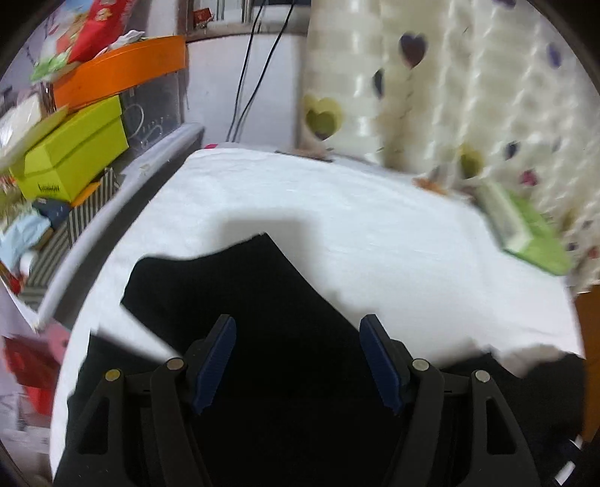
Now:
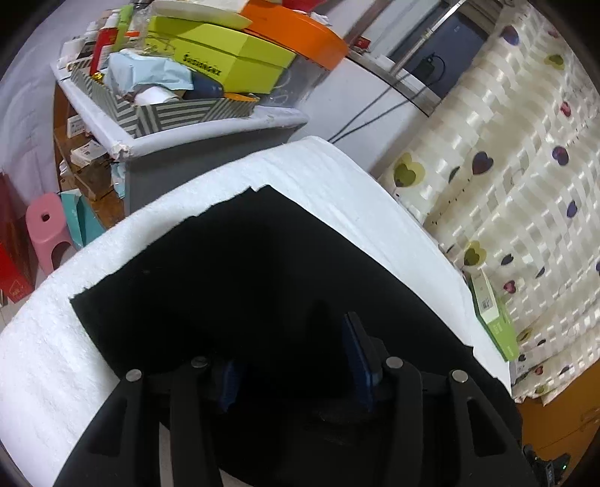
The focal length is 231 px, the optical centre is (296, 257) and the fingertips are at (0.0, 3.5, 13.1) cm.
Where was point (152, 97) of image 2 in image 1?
[25, 267]
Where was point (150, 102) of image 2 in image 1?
[26, 272]
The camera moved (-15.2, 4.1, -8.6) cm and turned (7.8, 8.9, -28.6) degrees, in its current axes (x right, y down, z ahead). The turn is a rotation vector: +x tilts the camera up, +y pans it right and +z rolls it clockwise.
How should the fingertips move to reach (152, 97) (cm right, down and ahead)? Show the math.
In image 1: (25, 267)
Lens distortion: too large to triangulate
Depth by eye ≈ 16.0 cm
Right of the camera ≈ -14.9 cm
Down from the camera ≈ -16.6 cm
From the fingertips = (right, down, depth) - fingertips = (-14.9, -16.6, 16.0) - (0.0, 3.5, 13.1) = (-14.9, -20.1, 2.9) cm
If I closed now, would that point be between the fingertips? no
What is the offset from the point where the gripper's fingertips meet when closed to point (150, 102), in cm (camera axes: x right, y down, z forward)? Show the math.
In image 1: (26, 272)
Lens distortion: too large to triangulate
Depth by eye ≈ 15.7 cm
Right of the camera ≈ -14.6 cm
Down from the camera ≈ -15.6 cm
From the fingertips = (right, down, depth) - fingertips = (-14.6, -15.6, 15.7) - (0.0, 3.5, 13.1) = (-14.6, -19.1, 2.6) cm
If I closed now, would that point be between the fingertips? no
